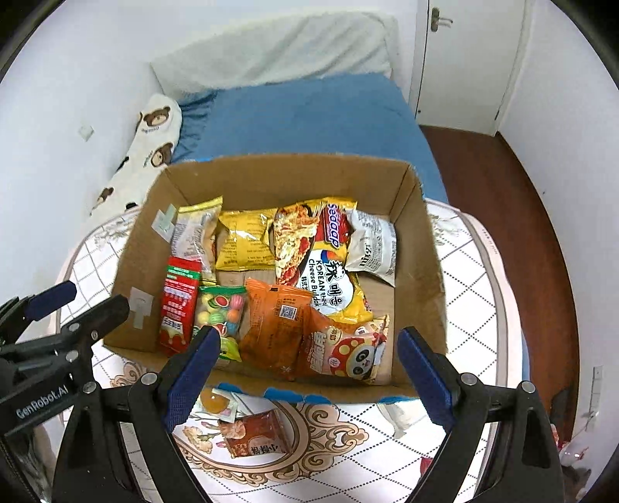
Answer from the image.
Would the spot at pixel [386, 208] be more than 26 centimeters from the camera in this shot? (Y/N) Y
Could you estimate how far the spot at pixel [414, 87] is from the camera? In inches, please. Its depth is about 46.4 inches.
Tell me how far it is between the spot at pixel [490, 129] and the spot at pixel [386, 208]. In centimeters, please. I get 200.4 centimeters.
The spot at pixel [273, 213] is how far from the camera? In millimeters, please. It's about 320 millimeters away.
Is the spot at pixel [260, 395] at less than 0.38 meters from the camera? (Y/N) Y
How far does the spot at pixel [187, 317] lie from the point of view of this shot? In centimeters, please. Close to 26.8 centimeters.
